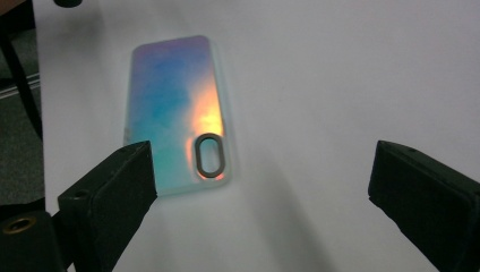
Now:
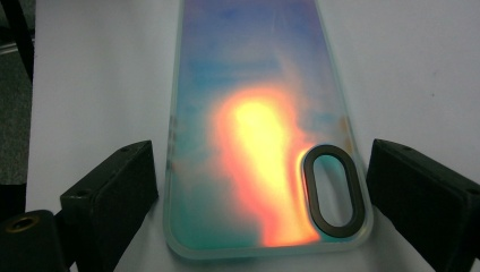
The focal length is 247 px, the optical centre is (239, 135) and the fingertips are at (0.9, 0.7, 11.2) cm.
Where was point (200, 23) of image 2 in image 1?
[143, 73]
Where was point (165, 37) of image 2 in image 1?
[122, 82]
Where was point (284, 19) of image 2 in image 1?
[192, 66]
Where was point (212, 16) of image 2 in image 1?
[151, 66]
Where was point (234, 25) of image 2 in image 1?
[165, 70]
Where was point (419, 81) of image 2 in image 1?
[273, 93]
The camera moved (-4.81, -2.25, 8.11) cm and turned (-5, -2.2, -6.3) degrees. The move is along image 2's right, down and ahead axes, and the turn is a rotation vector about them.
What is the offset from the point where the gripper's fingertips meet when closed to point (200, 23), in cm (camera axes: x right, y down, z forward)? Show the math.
Same point in image 1: (143, 73)
Lens distortion: small
With the camera's turn undone = (143, 73) rotated by (5, 2.2, 6.3) degrees = (160, 41)
Disparity in x = 160 - 200 = -40 px
Pixels from centre = 160 - 239 = -79 px
Depth = (focal length * move right - pixels from centre * move ahead) / disparity = (247 * (-4.81) - (-79) * 8.11) / (-40) = (-1188.07 - (-640.69)) / (-40) = -547.38 / (-40) = 13.7 cm
Right of the camera = (x - centre x) * depth / focal length = (200 - 239) * 13.7 / 247 = -2.2 cm
Down from the camera = (y - centre y) * depth / focal length = (23 - 135) * 13.7 / 247 = -6.2 cm
From the fingertips = (right, down, depth) - fingertips = (-2.2, -6.2, 13.7) - (0.9, 0.7, 11.2) = (-3.1, -6.9, 2.5) cm
Between the fingers? no
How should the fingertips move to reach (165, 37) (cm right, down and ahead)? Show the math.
Same point in image 1: (122, 82)
Lens distortion: small
With the camera's turn undone = (122, 82) rotated by (5, 2.2, 6.3) degrees = (138, 48)
Disparity in x = 138 - 165 = -27 px
Pixels from centre = 138 - 239 = -101 px
Depth = (focal length * move right - pixels from centre * move ahead) / disparity = (247 * (-4.81) - (-101) * 8.11) / (-27) = (-1188.07 - (-819.11)) / (-27) = -368.96 / (-27) = 13.7 cm
Right of the camera = (x - centre x) * depth / focal length = (165 - 239) * 13.7 / 247 = -4.1 cm
Down from the camera = (y - centre y) * depth / focal length = (37 - 135) * 13.7 / 247 = -5.4 cm
From the fingertips = (right, down, depth) - fingertips = (-4.1, -5.4, 13.7) - (0.9, 0.7, 11.2) = (-5.0, -6.1, 2.5) cm
Between the fingers? no
